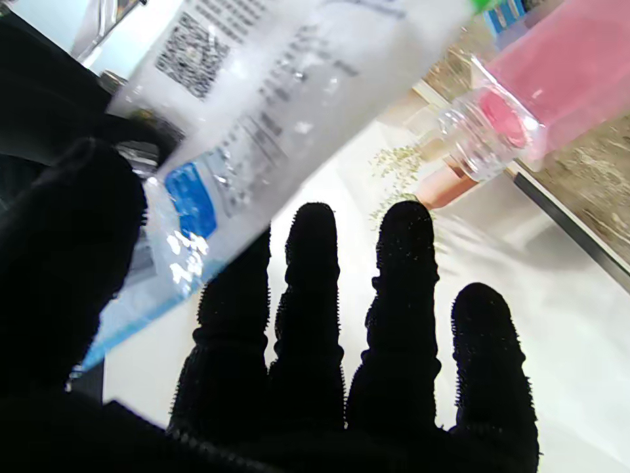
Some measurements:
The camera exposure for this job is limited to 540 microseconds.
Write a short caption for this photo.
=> Black robotic hand near packaged items
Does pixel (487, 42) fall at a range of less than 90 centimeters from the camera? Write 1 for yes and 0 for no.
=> 1
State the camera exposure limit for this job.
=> The camera exposure limit is 540 microseconds.
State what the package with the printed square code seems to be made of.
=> Flexible plastic
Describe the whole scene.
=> A black, textured hand with its fingers spread reaches in from the bottom and left of the view. Above it is a white and blue plastic package with printed text and a square code, and a clear container with pink contents is at the upper right. A white surface lies behind them, with a brownish speckled surface to the right.
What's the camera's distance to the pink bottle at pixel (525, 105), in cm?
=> 17.8 centimeters from the camera.
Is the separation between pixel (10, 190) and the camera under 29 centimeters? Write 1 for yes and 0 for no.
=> 1
